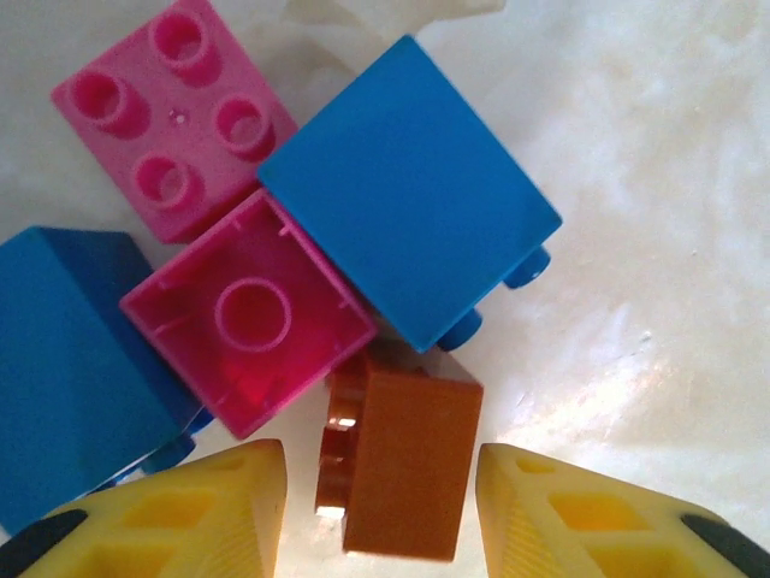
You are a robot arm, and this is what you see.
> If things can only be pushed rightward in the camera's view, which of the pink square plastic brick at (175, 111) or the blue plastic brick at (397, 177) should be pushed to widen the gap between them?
the blue plastic brick
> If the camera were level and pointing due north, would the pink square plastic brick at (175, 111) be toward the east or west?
west
